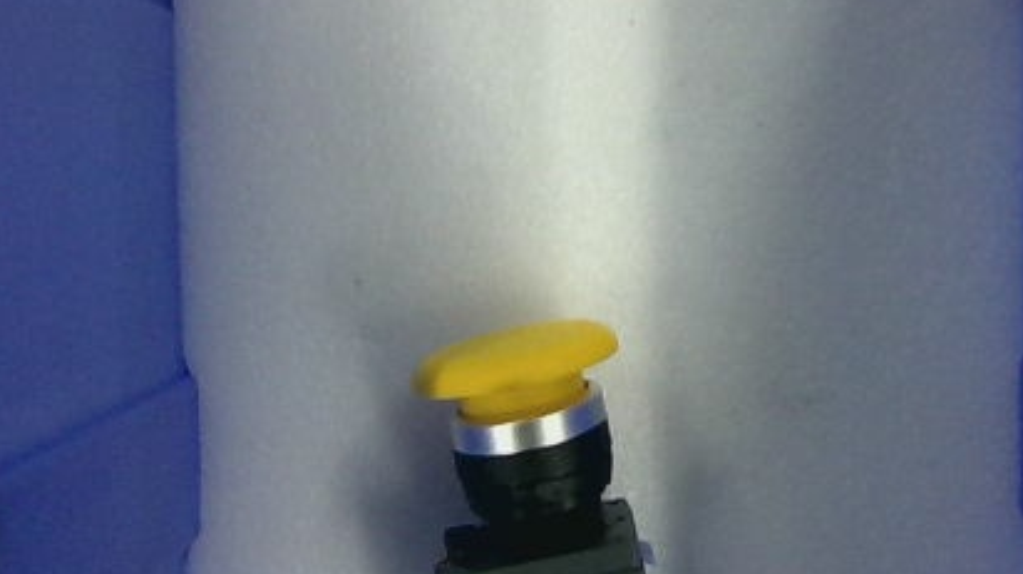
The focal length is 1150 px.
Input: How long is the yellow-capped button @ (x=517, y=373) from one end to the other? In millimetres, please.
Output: About 38 millimetres.
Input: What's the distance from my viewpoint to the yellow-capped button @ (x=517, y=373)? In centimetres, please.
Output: Depth: 21.3 centimetres.
